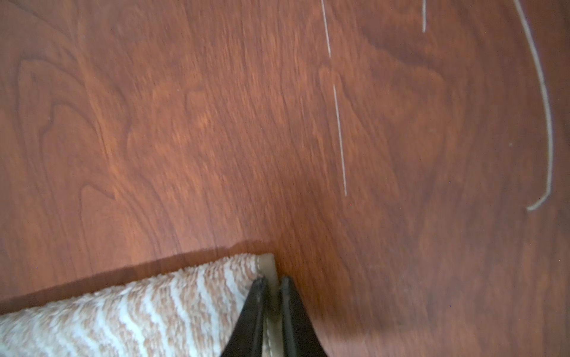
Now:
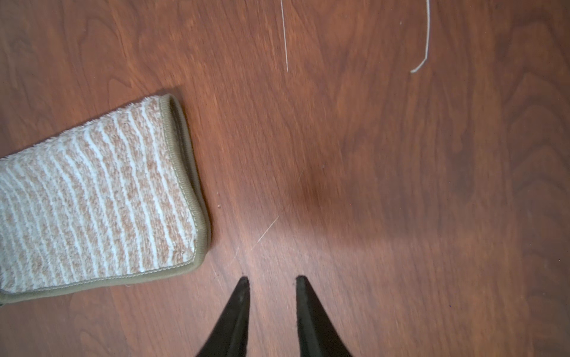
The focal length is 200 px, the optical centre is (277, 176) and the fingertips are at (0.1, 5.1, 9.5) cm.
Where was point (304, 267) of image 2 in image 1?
out of view
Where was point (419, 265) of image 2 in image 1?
out of view
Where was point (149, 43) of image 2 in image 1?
[142, 142]
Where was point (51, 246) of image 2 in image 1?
out of view
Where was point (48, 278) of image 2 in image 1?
out of view
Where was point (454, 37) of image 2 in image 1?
out of view
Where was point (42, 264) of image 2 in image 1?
out of view
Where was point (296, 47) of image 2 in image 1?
[359, 164]
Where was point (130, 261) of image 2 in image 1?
out of view
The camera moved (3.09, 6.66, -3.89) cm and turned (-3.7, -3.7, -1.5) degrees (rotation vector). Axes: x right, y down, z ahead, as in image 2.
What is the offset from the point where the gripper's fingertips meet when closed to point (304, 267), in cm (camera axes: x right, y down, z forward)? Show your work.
Match in image 1: out of view, so can't triangulate
Estimated depth ≈ 14.3 cm
Right of the camera ≈ 1.9 cm
Down from the camera ≈ 6.1 cm
From the fingertips = (right, down, depth) - fingertips = (1.9, 6.1, 14.3) - (0.1, 5.1, 9.5) = (1.8, 1.0, 4.8) cm
Between the fingers? no
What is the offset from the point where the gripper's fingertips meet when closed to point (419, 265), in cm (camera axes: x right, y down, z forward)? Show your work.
Match in image 1: out of view, so can't triangulate
Estimated depth ≈ 12.7 cm
Right of the camera ≈ 9.1 cm
Down from the camera ≈ 5.3 cm
From the fingertips = (right, down, depth) - fingertips = (9.1, 5.3, 12.7) - (0.1, 5.1, 9.5) = (9.0, 0.2, 3.2) cm
Between the fingers? no
